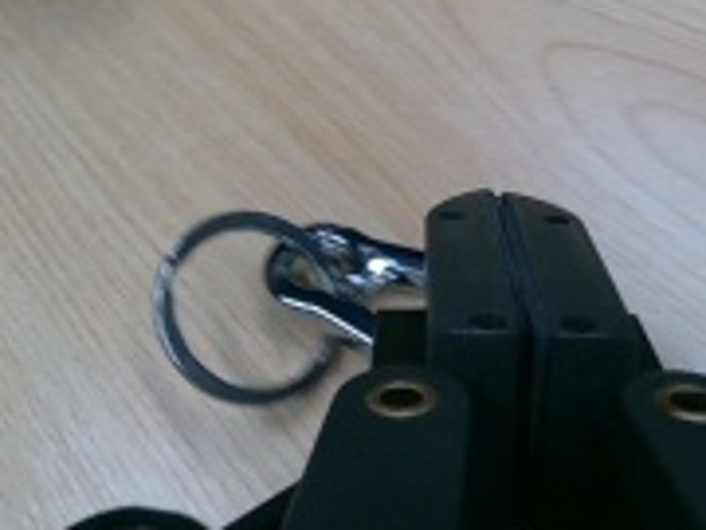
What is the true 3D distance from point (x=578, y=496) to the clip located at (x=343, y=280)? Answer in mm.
55 mm
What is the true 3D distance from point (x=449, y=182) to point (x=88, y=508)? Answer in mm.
77 mm
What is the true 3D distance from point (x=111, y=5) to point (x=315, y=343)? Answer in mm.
104 mm
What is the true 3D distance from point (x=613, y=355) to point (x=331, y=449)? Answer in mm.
27 mm
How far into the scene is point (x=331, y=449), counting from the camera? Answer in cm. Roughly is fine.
6 cm
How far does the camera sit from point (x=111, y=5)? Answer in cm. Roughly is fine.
19 cm
